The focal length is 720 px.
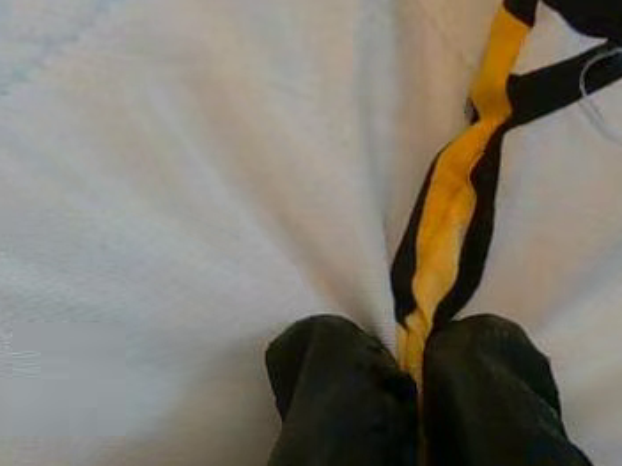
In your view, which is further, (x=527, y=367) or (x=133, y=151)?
(x=133, y=151)

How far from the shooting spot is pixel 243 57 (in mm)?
119

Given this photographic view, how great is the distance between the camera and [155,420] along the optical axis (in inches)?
3.72

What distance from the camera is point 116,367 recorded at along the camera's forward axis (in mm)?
97

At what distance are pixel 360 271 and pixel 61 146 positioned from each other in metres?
0.048

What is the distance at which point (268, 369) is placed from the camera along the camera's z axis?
92 mm

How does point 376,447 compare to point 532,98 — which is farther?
point 532,98

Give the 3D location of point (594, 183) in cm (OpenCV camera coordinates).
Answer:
(4.0, -0.7, 9.9)

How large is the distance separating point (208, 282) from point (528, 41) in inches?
2.32

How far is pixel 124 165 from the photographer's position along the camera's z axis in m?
0.108

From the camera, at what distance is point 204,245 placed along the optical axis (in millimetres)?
102

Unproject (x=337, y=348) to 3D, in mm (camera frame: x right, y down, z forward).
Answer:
(3, 15, 90)

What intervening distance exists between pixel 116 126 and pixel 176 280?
27 millimetres

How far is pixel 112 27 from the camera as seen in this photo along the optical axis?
11.5 centimetres

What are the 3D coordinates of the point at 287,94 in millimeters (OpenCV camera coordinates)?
(-4, -22, 116)

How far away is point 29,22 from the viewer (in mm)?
117

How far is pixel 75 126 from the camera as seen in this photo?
0.361 ft

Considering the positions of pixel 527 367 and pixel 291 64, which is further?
pixel 291 64

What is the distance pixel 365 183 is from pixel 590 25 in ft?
0.135

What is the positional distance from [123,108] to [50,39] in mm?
16
